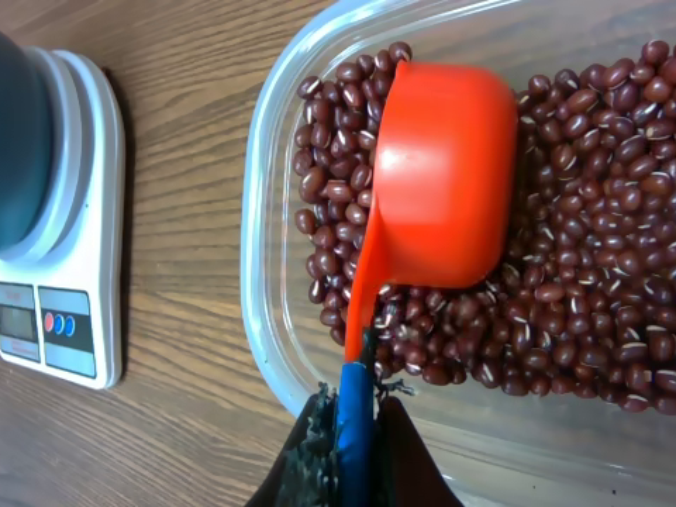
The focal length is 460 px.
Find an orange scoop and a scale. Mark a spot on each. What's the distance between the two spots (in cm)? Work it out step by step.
Orange scoop: pixel (444, 175), depth ~ 10.9 cm
Scale: pixel (55, 272), depth ~ 29.5 cm
Gap in the image plane ~ 22.4 cm
Depth gap = 29.5 - 10.9 = 18.6 cm
Distance = sqrt(gap in the image plane**2 + depth gap**2) = sqrt(22.4**2 + 18.6**2) = 29.1 cm
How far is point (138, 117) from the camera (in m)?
0.29
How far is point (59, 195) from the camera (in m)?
0.27
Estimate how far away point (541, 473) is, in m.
0.16
